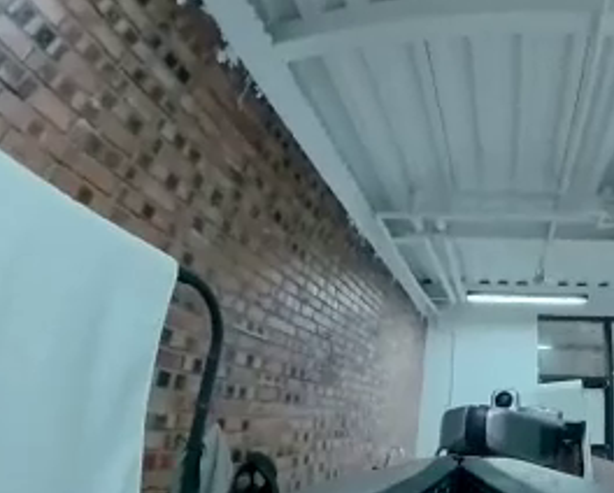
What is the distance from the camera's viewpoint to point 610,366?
288.0 cm

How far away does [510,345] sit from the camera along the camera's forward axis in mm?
3392

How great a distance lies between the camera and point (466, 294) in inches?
131.39

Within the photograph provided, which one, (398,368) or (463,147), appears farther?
(398,368)

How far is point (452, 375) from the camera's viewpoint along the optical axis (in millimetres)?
3558

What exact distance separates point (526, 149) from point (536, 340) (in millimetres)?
2578

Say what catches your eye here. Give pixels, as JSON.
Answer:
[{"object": "white cloth", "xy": [1, 349]}]

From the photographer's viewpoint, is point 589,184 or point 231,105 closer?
point 231,105

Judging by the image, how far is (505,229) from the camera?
2.32 metres

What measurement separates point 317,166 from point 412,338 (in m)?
2.44

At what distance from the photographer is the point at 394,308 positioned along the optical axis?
9.819ft

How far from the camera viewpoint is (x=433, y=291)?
3.84 m

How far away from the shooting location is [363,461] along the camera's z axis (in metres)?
2.24

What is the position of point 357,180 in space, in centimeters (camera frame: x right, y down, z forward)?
(35.1, -49.4, 261.9)

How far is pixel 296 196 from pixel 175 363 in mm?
922

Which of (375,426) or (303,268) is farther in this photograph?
(375,426)

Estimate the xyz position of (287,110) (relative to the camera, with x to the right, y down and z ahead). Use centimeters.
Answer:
(-10.9, -60.5, 161.7)

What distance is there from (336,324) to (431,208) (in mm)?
1158
